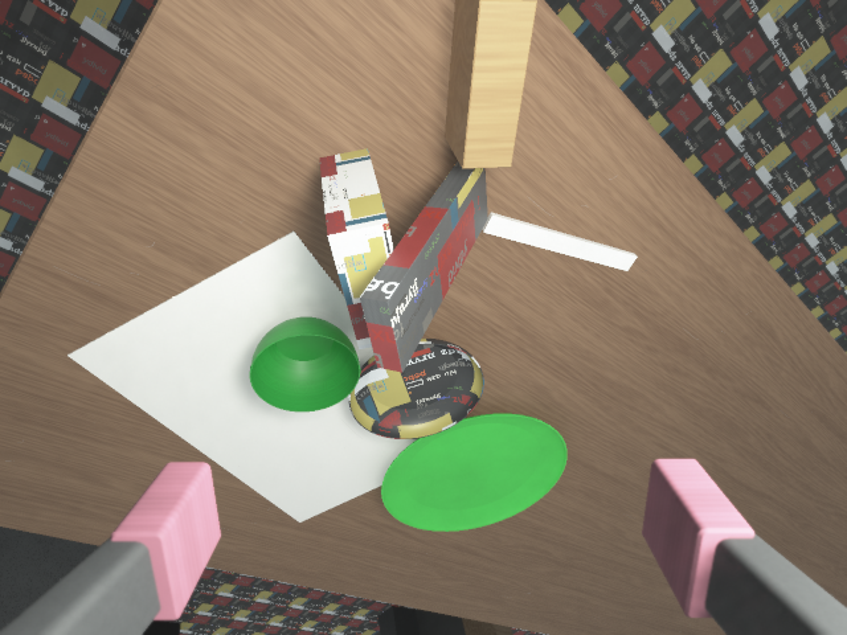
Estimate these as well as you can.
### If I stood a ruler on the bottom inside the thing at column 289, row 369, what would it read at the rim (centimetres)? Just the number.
4.7

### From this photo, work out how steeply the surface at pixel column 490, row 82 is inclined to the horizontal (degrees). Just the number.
0

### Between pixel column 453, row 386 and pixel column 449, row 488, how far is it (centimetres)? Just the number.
18.9

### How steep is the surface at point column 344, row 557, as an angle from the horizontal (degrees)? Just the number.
0

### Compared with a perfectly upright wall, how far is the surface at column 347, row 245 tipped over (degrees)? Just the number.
90

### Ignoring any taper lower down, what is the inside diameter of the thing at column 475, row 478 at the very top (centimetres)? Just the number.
23.3

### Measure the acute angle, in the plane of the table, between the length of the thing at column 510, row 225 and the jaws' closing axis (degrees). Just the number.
23

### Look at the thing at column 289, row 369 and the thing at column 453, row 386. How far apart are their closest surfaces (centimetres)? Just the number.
1.0

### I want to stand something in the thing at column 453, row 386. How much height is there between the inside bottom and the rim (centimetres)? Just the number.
2.4

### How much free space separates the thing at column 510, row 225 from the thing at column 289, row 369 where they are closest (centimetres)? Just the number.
15.0

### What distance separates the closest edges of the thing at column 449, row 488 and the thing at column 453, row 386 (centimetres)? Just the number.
0.6

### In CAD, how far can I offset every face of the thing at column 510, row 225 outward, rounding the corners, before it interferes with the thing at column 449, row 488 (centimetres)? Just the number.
19.9

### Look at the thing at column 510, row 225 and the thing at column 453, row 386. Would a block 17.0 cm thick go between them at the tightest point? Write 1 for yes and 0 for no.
0

